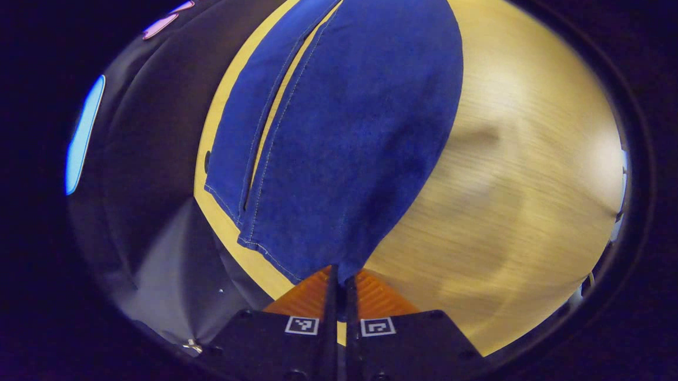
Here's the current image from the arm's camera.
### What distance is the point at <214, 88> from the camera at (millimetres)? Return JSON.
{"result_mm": 433}

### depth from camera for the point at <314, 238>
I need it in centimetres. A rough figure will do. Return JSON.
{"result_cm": 16}

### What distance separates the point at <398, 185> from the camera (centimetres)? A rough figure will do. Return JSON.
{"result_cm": 12}

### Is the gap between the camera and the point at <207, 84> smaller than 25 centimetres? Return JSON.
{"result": false}

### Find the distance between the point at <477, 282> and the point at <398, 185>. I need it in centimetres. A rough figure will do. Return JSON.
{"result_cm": 10}

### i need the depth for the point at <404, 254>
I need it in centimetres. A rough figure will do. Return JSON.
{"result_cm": 12}

